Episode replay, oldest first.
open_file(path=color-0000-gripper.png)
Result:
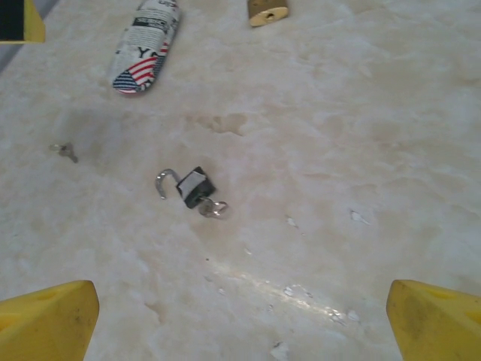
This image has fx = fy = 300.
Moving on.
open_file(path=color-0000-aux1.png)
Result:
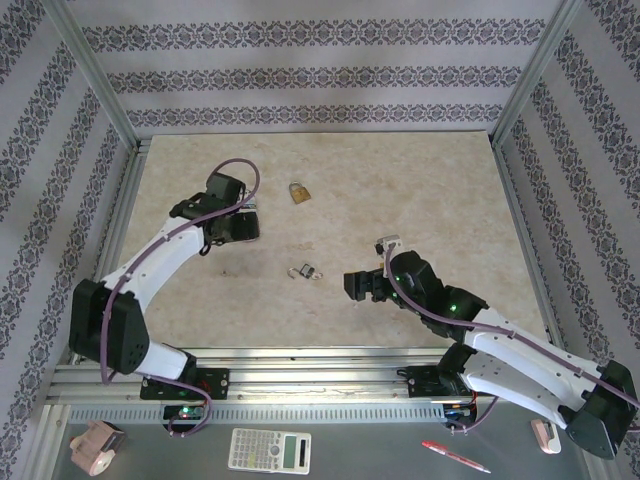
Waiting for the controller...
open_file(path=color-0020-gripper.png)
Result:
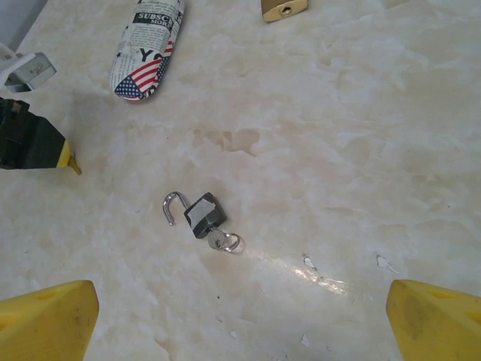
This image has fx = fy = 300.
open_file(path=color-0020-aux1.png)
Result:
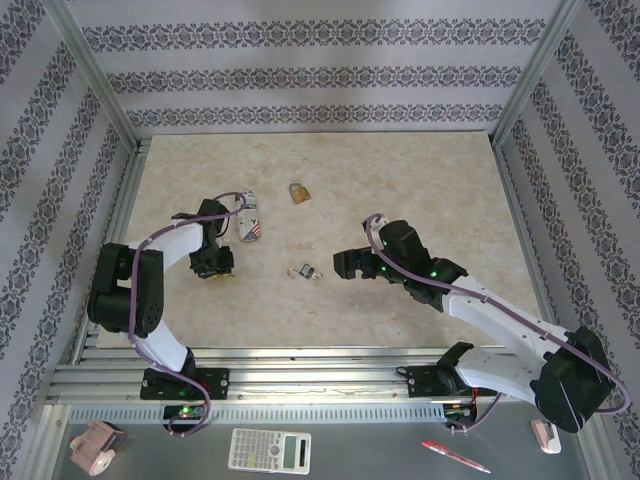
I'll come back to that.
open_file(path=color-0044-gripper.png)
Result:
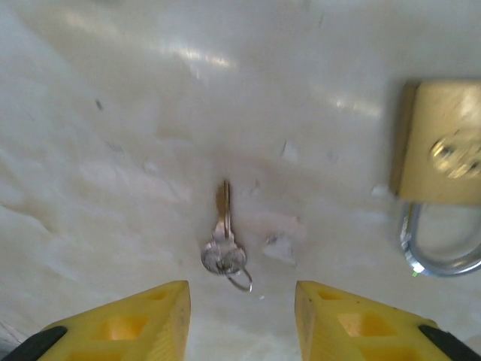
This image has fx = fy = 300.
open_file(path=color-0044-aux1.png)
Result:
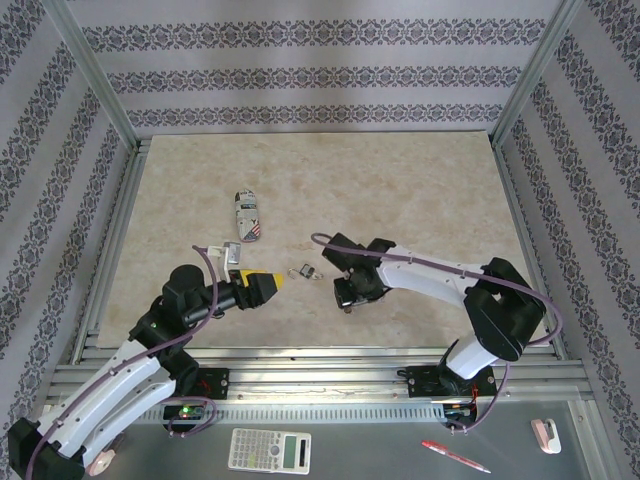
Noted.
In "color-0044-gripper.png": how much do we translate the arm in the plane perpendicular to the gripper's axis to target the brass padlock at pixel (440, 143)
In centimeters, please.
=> right 6.2 cm; up 4.4 cm
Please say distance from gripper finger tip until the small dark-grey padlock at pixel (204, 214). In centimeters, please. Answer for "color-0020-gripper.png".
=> 16.7 cm
